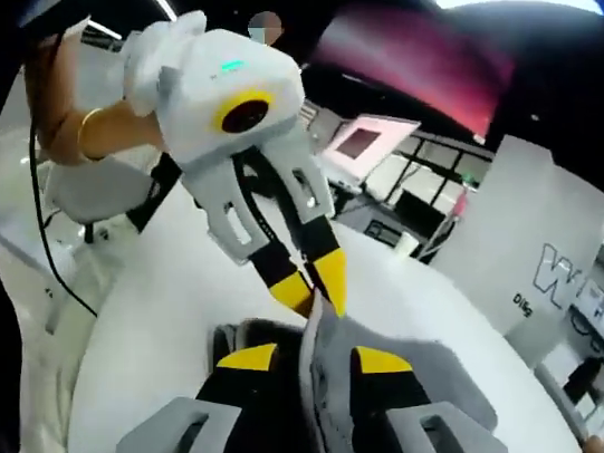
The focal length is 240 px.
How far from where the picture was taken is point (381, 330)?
0.302m

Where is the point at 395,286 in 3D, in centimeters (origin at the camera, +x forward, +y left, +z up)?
(50.6, -22.0, -13.9)

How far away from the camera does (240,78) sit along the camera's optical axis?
84 millimetres

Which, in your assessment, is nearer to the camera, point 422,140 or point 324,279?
point 324,279

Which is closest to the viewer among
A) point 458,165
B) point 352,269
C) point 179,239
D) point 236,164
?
point 236,164

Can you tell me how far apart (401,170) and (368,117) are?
13.248 feet

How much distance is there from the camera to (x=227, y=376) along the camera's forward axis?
0.234 ft

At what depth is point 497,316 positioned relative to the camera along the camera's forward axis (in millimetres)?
1740

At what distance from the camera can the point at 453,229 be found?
8.637 ft

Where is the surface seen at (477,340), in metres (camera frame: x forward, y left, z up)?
(0.461, -0.493, -0.315)

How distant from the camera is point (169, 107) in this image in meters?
0.085

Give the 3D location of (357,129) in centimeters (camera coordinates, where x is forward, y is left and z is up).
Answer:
(75.0, -19.2, 33.8)

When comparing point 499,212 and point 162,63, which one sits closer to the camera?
point 162,63

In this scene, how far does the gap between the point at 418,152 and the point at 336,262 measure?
187.87 inches

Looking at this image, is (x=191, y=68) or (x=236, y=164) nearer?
(x=191, y=68)

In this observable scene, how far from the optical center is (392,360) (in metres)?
0.085

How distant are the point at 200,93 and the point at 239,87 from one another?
1.7 centimetres

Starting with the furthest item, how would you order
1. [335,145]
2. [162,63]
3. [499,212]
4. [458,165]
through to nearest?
1. [458,165]
2. [499,212]
3. [335,145]
4. [162,63]

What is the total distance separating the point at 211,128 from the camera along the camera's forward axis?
0.331 ft

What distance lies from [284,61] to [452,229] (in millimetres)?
3241

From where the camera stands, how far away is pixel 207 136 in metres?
0.105

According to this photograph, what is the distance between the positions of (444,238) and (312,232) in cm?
317.0

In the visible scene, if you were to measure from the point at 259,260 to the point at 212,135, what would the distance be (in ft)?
0.282
